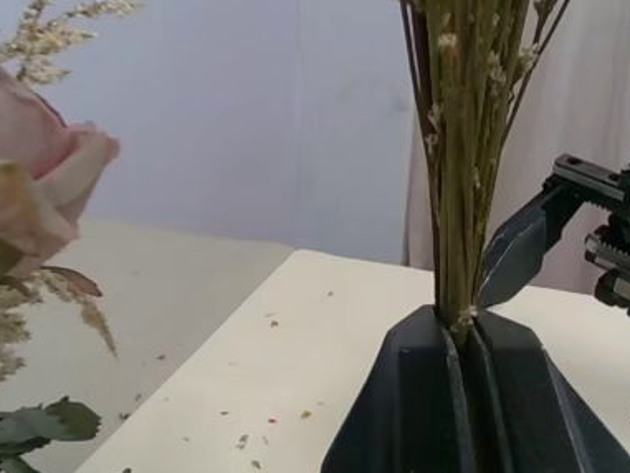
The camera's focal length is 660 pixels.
Input: I want to know how far the spot at (480, 316) is from the camera. (in centimeters)
Output: Close to 8.9 centimetres.
Input: How far is it from the stems @ (460, 129) over to the spot at (400, 324)? (in centimeters)
Output: 2.8 centimetres or so.
Input: Say how much deeper the spot at (617, 250) sits than the spot at (400, 324). (in centimeters)
Output: 15.6 centimetres behind.
Input: Please estimate how far the spot at (389, 361) lies from the spot at (480, 316). (in centimeters)
Output: About 1.6 centimetres.
Input: Could you tell me how far apart the spot at (435, 10) and the spot at (486, 93) really are? (in centimeters)
Output: They're about 1.2 centimetres apart.
Input: How far does the camera sit from the stems @ (460, 129)? (in centimeters)
Output: Looks like 8.3 centimetres.
Input: What distance is the spot at (486, 93) from the camera at? (in centimeters)
Output: 8.2 centimetres.
